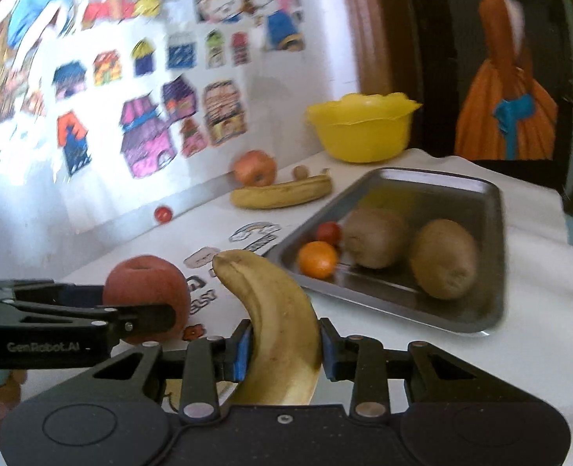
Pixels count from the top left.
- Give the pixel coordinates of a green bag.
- I'd need a view that shows the green bag, and this one doesn't.
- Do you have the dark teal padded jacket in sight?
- Nope
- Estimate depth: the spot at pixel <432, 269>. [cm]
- The spot at pixel <432, 269> lies at roughly 18.5cm from the camera.
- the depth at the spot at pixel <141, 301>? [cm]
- The camera sees the spot at pixel <141, 301> at a depth of 16.6cm.
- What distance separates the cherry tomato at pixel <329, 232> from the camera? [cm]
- The estimated depth of the cherry tomato at pixel <329, 232> from the camera is 28.2cm.
